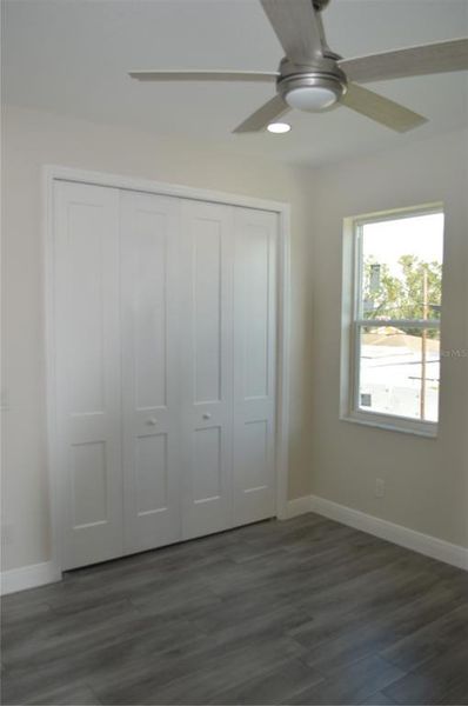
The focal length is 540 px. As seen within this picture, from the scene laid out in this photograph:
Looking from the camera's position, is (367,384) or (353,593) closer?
(353,593)

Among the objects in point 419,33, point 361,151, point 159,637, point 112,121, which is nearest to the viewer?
point 419,33

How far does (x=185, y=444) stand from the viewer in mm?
3645

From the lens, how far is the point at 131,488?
11.3ft

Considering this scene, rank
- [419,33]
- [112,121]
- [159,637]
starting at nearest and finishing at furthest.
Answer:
[419,33]
[159,637]
[112,121]

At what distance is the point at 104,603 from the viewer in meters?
2.91

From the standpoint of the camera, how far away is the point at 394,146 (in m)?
3.59

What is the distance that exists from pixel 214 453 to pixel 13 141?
2307 millimetres

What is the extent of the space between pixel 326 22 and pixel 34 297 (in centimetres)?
198

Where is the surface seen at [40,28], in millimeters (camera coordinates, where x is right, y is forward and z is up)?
(-759, 2111, 1271)

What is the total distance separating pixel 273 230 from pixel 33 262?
1.78m

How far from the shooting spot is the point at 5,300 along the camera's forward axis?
9.53 ft

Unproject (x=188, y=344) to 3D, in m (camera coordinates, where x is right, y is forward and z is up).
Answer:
(-0.30, 3.61, 0.06)

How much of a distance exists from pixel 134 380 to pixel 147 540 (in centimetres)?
106

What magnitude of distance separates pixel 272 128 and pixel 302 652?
8.00ft

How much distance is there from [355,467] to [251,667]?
189 centimetres

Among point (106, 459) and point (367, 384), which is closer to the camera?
point (106, 459)

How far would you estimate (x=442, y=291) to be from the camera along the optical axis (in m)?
3.37

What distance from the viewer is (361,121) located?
3119 millimetres

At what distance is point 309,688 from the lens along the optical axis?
7.35 ft

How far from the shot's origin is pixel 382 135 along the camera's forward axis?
3379mm

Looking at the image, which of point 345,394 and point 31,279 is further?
point 345,394

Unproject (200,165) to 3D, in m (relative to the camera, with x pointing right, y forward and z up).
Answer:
(-0.22, 3.57, 1.24)
